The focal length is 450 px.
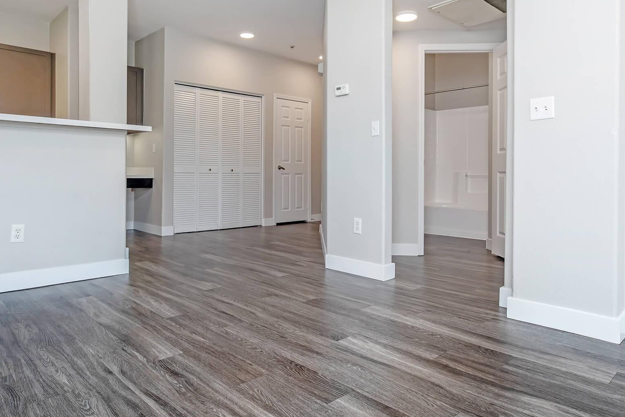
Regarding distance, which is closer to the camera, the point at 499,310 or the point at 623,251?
the point at 623,251

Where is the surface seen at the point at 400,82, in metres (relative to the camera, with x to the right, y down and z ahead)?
(0.87, -1.26, 4.49)

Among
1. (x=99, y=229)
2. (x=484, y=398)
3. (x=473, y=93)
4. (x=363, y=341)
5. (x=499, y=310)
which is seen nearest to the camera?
(x=484, y=398)

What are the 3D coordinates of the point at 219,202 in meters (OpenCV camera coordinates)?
(-1.24, -0.09, 5.97)

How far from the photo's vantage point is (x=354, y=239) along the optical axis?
11.3 feet

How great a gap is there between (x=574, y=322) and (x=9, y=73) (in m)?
5.36

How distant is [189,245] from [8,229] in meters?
1.95

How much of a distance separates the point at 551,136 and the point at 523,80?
0.33 metres

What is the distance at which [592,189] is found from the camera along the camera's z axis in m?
2.14

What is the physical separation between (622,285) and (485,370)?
0.92 m

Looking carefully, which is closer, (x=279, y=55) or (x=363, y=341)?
(x=363, y=341)

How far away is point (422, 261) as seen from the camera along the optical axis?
13.3 feet

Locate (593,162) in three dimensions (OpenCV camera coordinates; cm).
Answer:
(129, -22, 213)

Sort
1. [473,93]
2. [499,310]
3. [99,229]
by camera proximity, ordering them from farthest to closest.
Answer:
[473,93] > [99,229] > [499,310]

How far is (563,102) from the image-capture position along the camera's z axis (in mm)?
2205

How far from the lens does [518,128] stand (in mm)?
2384

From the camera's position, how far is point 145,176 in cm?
563

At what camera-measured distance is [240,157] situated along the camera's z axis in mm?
6195

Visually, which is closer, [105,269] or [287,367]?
[287,367]

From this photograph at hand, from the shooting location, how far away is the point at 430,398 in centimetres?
156

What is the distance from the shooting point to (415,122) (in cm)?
449

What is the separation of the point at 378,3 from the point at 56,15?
3.74 metres

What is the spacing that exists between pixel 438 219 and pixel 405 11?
2.83 metres
